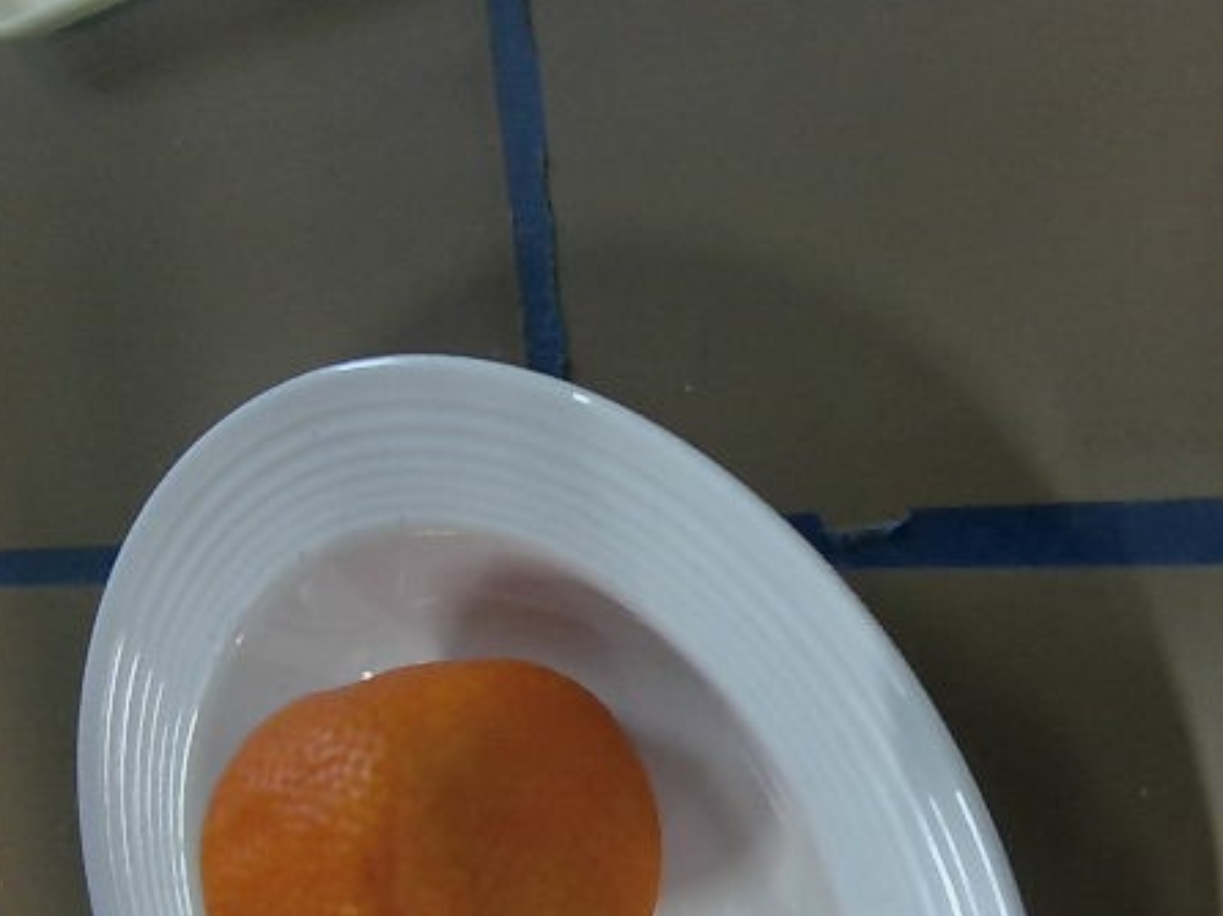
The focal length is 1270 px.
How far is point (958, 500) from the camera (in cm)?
20.4
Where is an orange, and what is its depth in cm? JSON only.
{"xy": [434, 835], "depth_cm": 19.1}
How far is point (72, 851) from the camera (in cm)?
35.8
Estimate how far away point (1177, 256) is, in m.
0.18
